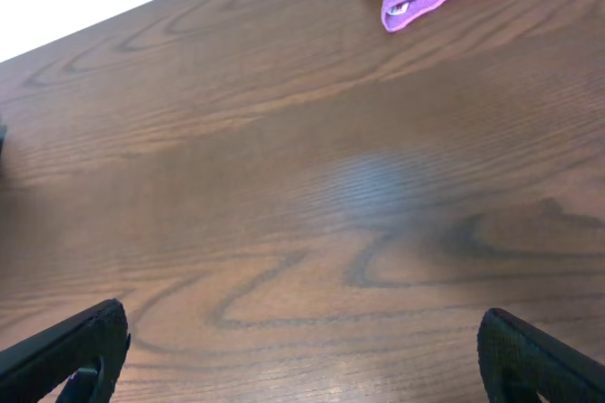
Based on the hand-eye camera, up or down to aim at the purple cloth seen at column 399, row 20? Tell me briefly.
Looks like up.

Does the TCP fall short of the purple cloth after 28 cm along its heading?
Yes

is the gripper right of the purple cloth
No

